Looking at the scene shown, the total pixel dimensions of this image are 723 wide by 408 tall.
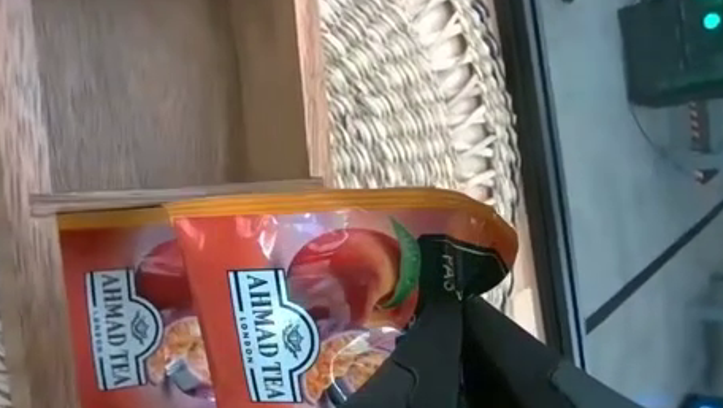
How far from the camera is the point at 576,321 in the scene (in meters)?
0.326

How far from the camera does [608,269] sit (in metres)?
2.124

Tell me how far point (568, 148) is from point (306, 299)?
2002 mm

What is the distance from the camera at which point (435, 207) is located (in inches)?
4.18

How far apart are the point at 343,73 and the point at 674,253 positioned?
2.895 m

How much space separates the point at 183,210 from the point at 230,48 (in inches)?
3.34

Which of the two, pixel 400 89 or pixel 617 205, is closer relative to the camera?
pixel 400 89

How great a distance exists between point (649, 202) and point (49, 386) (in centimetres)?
271.5

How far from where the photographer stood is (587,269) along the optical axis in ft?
6.624

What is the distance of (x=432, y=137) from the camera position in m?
0.260

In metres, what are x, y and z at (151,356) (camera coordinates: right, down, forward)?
(-0.052, 0.038, 0.131)

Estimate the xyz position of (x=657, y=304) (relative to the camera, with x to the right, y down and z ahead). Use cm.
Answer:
(147.1, 49.6, 241.2)

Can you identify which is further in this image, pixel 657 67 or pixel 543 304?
pixel 657 67

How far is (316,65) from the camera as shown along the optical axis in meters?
0.152

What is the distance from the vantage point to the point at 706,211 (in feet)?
9.578

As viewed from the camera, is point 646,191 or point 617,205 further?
point 646,191

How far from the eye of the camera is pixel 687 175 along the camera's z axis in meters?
2.713

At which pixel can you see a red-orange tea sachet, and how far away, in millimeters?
[316, 308], 109 millimeters
